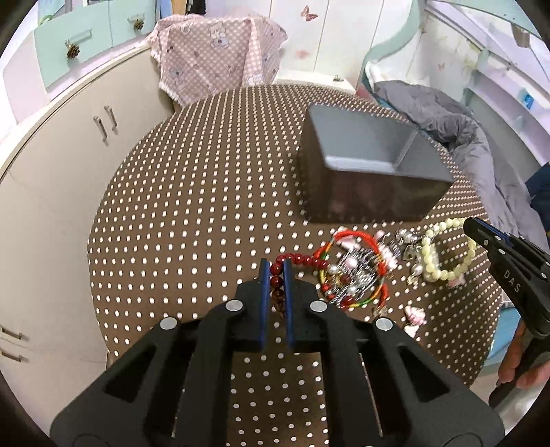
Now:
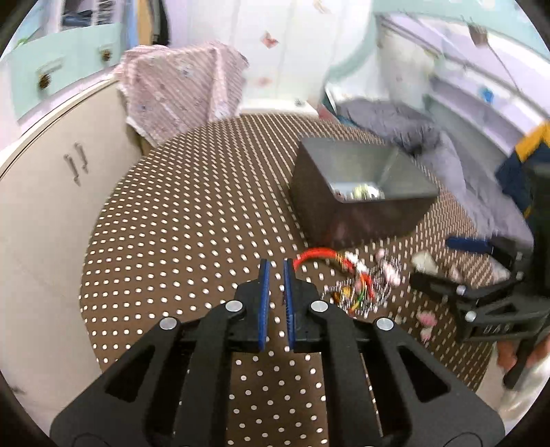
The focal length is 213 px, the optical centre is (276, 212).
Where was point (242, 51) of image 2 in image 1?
[281, 23]
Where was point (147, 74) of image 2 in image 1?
[181, 42]
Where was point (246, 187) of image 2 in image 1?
[257, 151]
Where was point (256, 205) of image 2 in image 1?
[262, 169]
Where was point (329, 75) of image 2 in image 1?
[369, 55]
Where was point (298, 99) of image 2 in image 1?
[337, 75]
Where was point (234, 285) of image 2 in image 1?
[224, 242]
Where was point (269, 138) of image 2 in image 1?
[290, 107]
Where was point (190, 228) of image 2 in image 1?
[196, 185]
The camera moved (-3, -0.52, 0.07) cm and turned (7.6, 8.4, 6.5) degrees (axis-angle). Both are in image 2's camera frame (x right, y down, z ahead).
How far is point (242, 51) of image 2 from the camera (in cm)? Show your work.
In image 1: (281, 23)
Lens distortion: too large to triangulate
Depth by eye ≈ 122.0 cm
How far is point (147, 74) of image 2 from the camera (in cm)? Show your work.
In image 1: (181, 42)
Lens distortion: too large to triangulate
Depth by eye ≈ 67.5 cm
